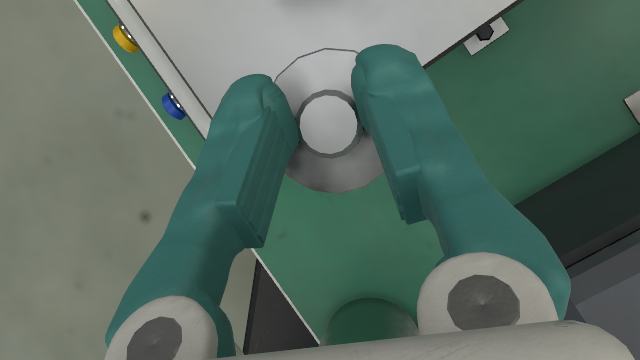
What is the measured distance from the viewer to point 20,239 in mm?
1359

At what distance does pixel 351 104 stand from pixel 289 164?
0.03m

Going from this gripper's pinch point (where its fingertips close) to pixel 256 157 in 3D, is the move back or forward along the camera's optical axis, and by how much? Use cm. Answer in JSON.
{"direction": "back", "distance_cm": 1.9}

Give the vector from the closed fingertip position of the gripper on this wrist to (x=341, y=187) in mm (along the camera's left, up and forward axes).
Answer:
(-5, -23, 10)

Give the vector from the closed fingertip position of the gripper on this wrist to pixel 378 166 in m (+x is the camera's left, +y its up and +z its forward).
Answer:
(-0.015, -0.018, 0.007)

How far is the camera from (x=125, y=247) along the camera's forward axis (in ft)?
4.29

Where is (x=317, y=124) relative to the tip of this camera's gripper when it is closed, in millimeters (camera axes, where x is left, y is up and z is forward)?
(2, -7, 0)

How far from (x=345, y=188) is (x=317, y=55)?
0.04m

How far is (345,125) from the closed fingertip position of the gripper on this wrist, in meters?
0.009

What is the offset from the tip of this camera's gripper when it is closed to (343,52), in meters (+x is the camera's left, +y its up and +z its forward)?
(-0.005, 0.013, 0.003)

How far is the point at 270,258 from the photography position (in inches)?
13.86

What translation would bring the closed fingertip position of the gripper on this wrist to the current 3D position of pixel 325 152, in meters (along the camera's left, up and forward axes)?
(-0.001, -0.014, 0.001)

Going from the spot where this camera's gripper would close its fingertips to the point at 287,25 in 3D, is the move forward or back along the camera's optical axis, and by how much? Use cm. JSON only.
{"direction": "forward", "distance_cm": 10.5}

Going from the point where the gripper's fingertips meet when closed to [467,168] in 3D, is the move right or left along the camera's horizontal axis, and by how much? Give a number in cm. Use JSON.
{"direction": "right", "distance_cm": 2.5}

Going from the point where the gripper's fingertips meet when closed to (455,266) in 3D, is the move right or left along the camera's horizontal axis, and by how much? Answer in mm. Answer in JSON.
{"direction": "right", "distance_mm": 19}

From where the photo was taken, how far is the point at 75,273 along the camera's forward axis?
4.430ft

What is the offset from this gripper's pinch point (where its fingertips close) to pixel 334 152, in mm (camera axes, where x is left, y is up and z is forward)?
(-3, -14, 0)

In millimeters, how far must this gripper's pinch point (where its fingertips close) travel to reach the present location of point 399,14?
117

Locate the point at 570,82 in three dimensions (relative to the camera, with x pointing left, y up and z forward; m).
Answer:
(-0.158, 0.062, 0.296)

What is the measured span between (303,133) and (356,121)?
14mm
